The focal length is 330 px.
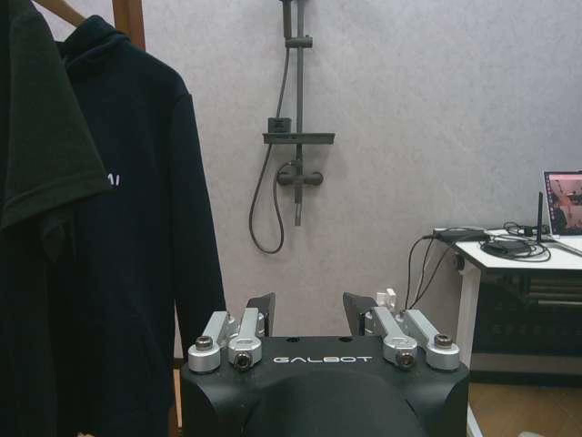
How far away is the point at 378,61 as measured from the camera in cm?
131.5

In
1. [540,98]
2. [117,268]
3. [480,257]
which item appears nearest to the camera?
[117,268]

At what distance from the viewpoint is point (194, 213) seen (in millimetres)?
541

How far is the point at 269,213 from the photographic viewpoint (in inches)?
58.32

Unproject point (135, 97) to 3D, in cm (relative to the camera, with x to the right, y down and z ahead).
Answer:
(-22.9, -17.8, 49.8)

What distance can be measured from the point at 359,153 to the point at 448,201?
43.6 centimetres

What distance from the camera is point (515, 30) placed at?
1271mm

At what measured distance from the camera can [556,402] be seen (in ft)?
4.825

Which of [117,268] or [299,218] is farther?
[299,218]

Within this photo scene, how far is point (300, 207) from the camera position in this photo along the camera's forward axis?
1.400m

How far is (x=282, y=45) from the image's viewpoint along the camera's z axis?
132.3 cm

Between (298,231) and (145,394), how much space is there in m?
1.024

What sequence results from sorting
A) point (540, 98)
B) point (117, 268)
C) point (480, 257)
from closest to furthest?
point (117, 268) → point (480, 257) → point (540, 98)

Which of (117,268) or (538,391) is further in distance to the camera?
(538,391)

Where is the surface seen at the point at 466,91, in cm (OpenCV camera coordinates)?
(72.9, -49.7, 132.2)

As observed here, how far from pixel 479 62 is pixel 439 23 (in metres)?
0.222

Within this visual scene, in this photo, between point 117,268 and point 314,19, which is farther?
point 314,19

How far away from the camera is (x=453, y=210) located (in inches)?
55.75

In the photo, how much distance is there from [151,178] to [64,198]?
0.196 m

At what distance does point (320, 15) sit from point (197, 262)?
1174 millimetres

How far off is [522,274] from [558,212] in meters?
0.392

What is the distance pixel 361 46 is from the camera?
130.7cm

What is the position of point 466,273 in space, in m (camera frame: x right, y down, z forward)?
(0.673, 0.219, 1.229)
